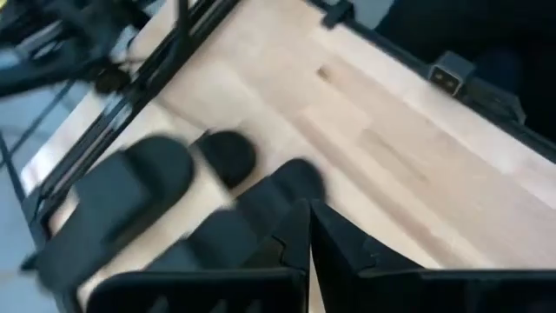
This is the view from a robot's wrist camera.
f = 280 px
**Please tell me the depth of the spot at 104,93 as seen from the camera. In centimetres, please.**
Roughly 47.7 cm.

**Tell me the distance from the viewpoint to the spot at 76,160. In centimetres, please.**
Around 60.8 cm.

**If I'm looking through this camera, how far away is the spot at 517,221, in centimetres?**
34.1 cm, roughly.

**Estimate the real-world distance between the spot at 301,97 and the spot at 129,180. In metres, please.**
Estimated: 0.293 m.

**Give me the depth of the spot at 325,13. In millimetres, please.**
504 mm or so.

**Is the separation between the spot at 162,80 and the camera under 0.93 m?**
Yes.

